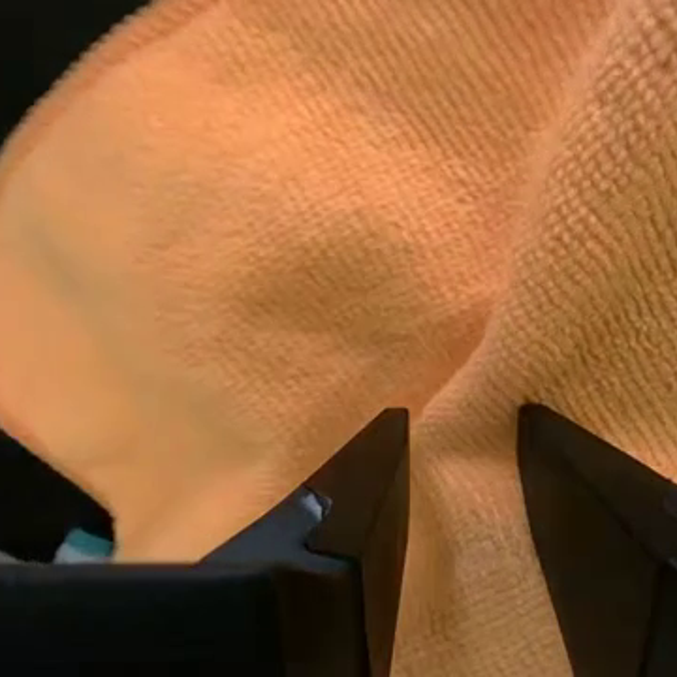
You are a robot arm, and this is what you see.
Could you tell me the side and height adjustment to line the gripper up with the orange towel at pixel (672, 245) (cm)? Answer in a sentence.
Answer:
Before approaching the orange towel at pixel (672, 245), the arm must first move 2.8cm right and 3.6cm up.
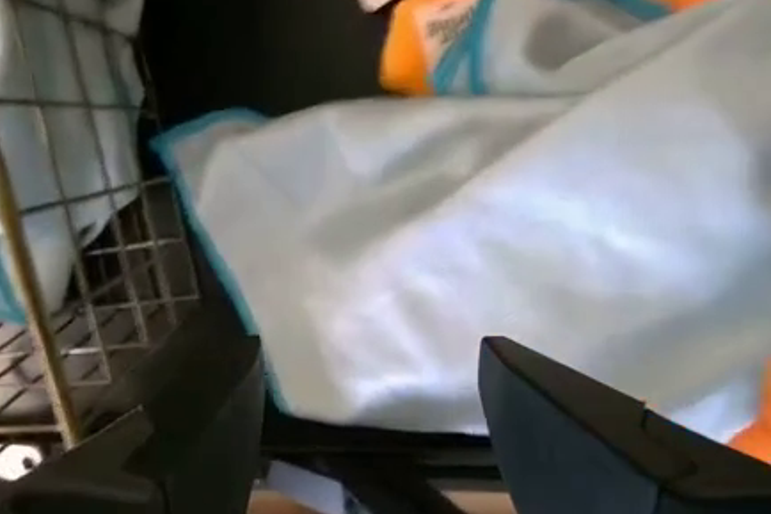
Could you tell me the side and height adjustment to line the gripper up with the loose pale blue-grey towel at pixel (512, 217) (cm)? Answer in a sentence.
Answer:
Before approaching the loose pale blue-grey towel at pixel (512, 217), the arm must first move 4.3cm right and 1.1cm up.
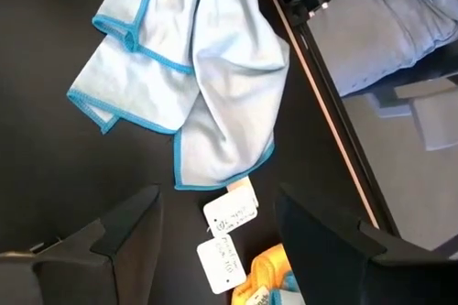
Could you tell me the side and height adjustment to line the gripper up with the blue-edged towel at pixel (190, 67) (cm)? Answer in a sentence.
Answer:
Before approaching the blue-edged towel at pixel (190, 67), the arm must first move 1.3cm left and 2.8cm up.
